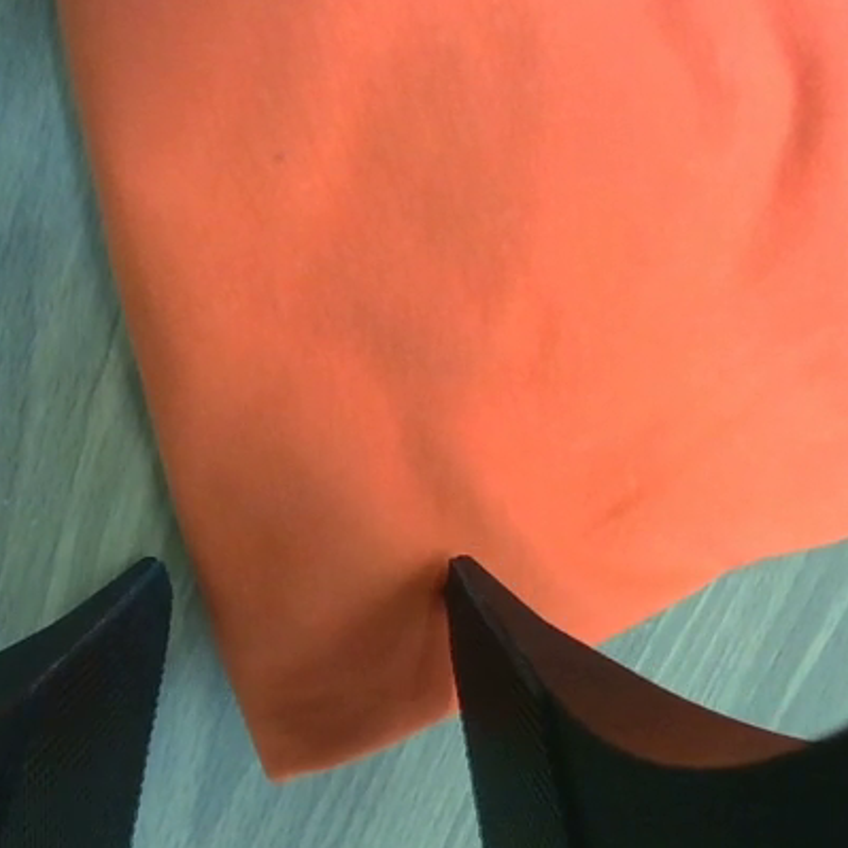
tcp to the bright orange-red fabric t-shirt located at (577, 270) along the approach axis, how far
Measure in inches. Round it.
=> Approx. 2 in.
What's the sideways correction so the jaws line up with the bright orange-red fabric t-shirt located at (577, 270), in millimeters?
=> Roughly 51 mm to the right.
